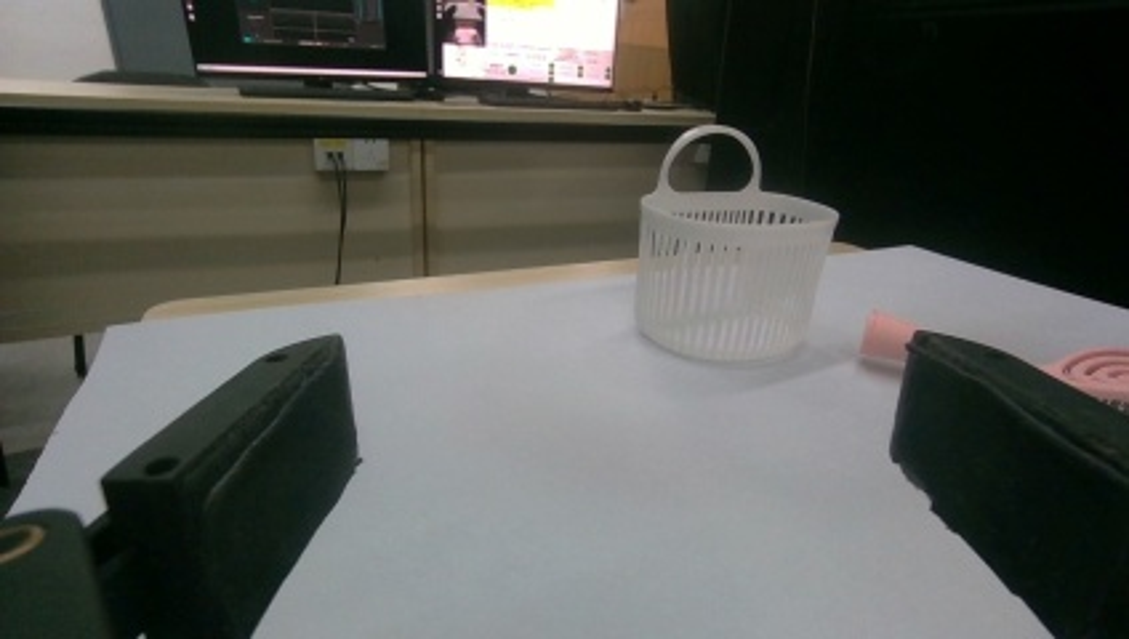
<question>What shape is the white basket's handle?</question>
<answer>The handle is a rounded arch.</answer>
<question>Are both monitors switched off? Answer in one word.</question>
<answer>No</answer>
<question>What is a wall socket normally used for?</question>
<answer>It is used to supply electricity to plugged-in devices.</answer>
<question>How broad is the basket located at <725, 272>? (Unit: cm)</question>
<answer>Roughly 12.4 centimetres.</answer>
